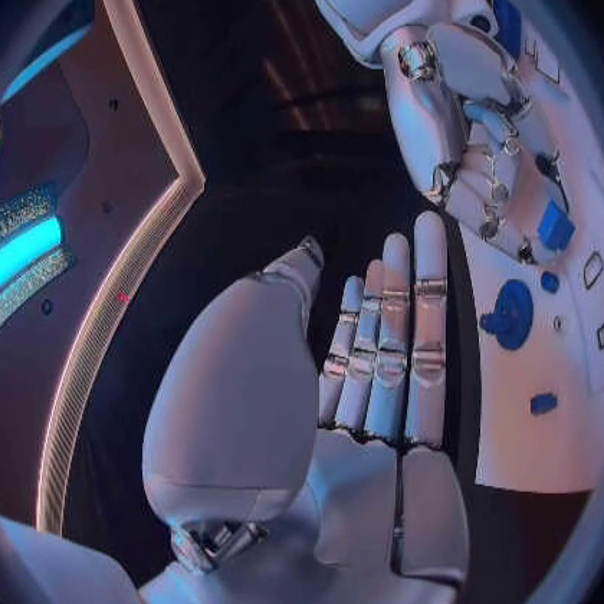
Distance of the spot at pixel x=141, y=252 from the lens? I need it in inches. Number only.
39.8
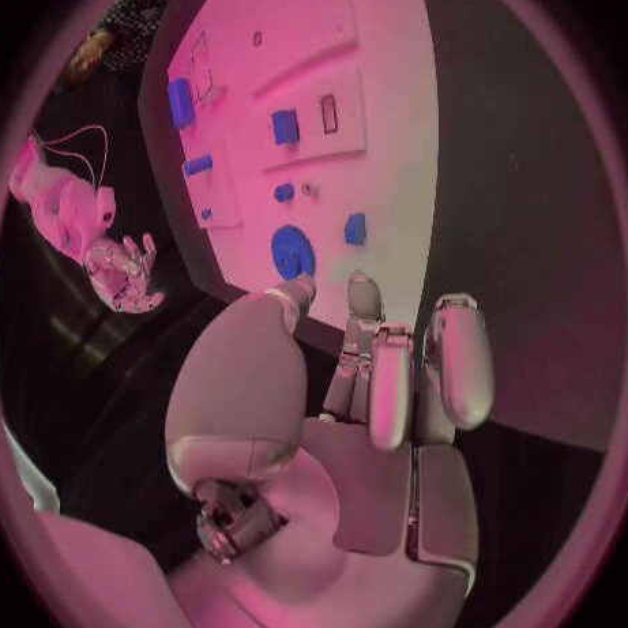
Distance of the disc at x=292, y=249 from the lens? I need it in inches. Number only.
7.8
